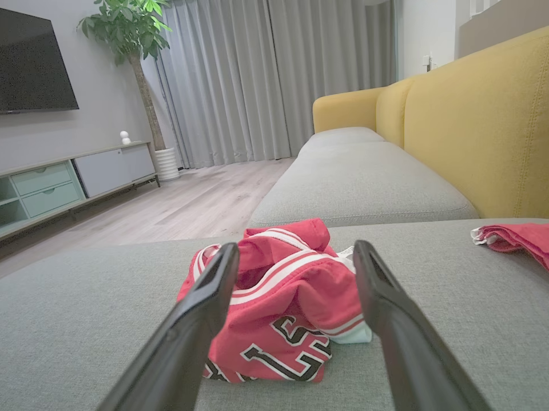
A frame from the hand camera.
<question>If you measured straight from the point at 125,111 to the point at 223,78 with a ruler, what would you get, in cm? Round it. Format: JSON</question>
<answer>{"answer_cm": 125}</answer>
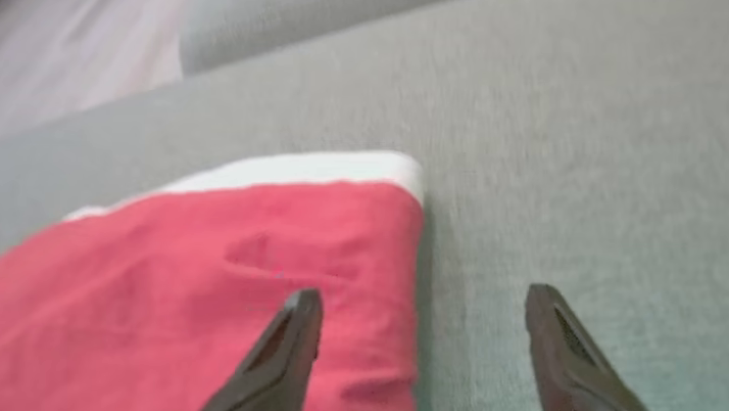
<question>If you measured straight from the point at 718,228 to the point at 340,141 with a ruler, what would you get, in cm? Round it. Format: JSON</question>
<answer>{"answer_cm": 15}</answer>
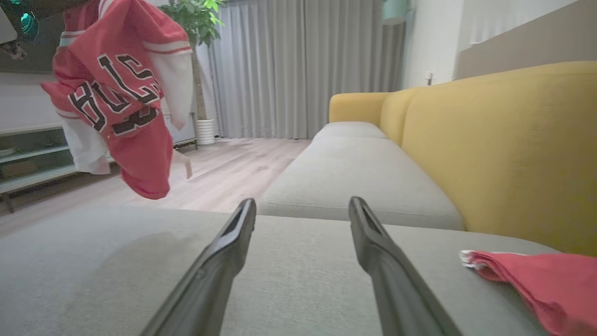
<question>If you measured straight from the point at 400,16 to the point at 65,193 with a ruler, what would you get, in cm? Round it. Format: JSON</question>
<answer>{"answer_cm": 362}</answer>
